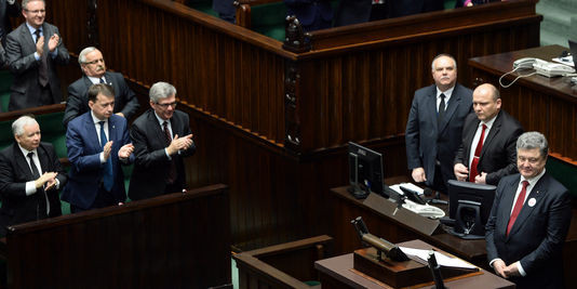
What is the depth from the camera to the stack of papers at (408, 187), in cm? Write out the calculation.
Edges: (389, 188), (422, 188)
Actual size parallel to the image plane ≈ 19.7 cm
Apparent size = 422 - 389 = 33 px
Focal length ≈ 2270 px
Depth = focal length × actual size / apparent size = 2270 × 19.7 / 33 = 1355.1 cm
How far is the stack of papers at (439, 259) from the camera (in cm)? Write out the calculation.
Edges: (406, 255), (476, 266)
Actual size parallel to the image plane ≈ 31.4 cm
Apparent size = √((476 - 406)² + (266 - 255)²) = 71 px
Depth = focal length × actual size / apparent size = 2270 × 31.4 / 71 = 1003.9 cm
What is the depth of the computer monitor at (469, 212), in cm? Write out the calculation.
Edges: (471, 182), (471, 238)
Actual size parallel to the image plane ≈ 30.1 cm
Apparent size = 238 - 182 = 56 px
Depth = focal length × actual size / apparent size = 2270 × 30.1 / 56 = 1220.1 cm
